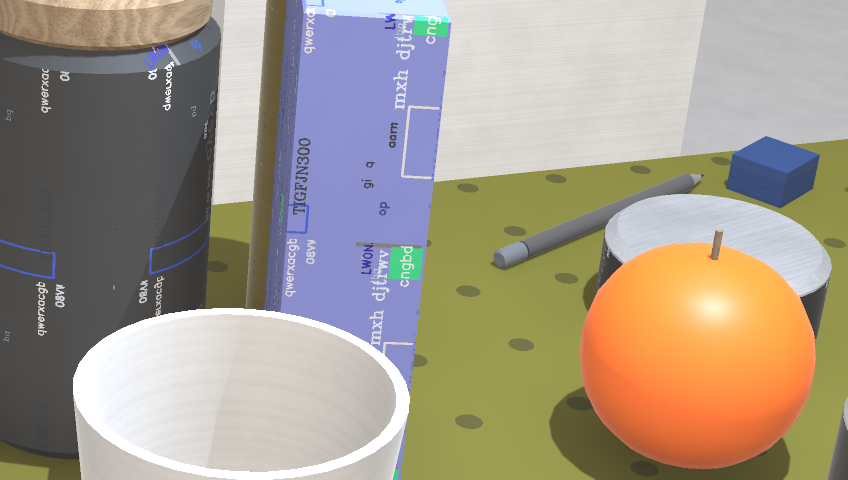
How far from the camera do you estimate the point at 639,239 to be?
719 mm

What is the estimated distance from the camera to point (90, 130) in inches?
21.98

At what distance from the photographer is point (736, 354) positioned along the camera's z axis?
1.983ft

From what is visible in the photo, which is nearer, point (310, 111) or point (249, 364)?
point (249, 364)

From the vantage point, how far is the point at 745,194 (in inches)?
33.64

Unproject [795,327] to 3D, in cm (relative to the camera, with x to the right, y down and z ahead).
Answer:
(11.8, 2.8, 61.8)

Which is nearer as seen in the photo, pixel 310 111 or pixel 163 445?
pixel 163 445

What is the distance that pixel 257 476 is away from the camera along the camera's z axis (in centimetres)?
41.4

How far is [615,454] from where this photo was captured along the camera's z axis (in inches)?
25.52

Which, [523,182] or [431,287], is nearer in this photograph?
[431,287]

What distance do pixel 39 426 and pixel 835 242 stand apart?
0.369 meters

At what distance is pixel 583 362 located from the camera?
636mm

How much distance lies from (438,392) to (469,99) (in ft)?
4.318

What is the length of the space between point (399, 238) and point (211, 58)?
0.087m

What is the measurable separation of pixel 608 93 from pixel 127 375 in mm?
1613

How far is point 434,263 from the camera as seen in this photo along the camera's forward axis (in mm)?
764

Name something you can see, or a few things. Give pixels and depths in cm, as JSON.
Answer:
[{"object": "pen", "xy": [586, 222], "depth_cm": 79.7}]

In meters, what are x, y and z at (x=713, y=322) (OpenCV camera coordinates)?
(0.090, 0.026, 0.606)
